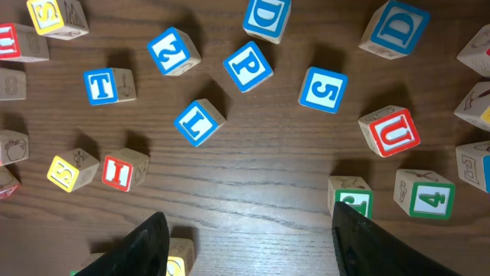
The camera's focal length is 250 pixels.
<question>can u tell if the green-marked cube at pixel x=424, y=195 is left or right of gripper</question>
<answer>right</answer>
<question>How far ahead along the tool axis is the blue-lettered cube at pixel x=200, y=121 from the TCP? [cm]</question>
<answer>~12.7 cm</answer>
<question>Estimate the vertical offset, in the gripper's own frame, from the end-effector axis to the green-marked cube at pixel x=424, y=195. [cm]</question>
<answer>down 5.1 cm</answer>
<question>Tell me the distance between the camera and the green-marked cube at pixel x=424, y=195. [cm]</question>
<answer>~19.4 cm</answer>
